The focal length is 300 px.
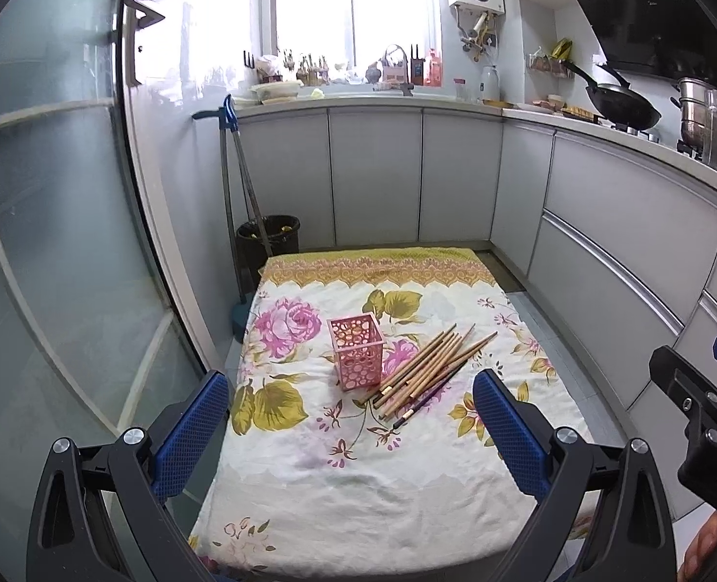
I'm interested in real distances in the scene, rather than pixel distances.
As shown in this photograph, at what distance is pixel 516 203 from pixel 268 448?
4.229 ft

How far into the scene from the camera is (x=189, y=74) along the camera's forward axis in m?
0.607

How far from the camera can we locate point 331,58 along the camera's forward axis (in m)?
1.403

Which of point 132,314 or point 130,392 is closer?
point 130,392

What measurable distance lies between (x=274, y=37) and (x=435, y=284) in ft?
5.864

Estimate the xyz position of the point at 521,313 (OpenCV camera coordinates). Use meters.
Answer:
(0.661, 0.090, 1.095)

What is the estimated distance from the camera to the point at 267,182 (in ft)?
3.964

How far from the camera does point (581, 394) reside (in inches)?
29.10

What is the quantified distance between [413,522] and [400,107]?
131.5cm

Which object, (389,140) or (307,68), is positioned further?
(307,68)

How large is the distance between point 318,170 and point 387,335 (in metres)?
0.889

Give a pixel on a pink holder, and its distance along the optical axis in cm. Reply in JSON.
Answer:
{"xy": [357, 352], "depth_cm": 43.1}

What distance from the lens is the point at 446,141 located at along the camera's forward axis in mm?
1166

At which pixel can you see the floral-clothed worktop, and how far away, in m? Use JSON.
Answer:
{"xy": [363, 498], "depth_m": 0.318}

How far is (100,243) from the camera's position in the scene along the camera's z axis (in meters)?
0.274

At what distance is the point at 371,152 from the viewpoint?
118.0 cm

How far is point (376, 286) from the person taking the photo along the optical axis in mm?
721

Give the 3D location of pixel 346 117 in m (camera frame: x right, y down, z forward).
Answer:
(-0.048, -0.710, 1.084)

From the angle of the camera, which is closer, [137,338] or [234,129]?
[137,338]
